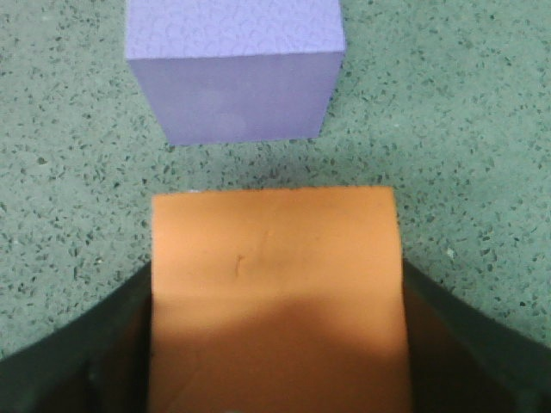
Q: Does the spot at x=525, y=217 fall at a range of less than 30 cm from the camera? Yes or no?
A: Yes.
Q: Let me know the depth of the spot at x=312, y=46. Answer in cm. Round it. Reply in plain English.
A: The spot at x=312, y=46 sits about 12 cm away.
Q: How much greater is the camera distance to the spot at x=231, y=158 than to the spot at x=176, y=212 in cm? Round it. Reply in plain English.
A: Around 7 cm deeper.
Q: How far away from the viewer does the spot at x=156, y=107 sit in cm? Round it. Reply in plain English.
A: Maybe 14 cm.
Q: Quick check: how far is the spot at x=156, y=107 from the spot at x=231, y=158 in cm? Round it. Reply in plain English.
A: It's about 4 cm.
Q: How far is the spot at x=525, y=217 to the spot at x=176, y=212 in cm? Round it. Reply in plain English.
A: Around 14 cm.
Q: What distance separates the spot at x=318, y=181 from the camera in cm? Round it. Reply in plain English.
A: It's about 17 cm away.
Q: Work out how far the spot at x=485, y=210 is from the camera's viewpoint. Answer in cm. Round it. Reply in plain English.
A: Close to 17 cm.
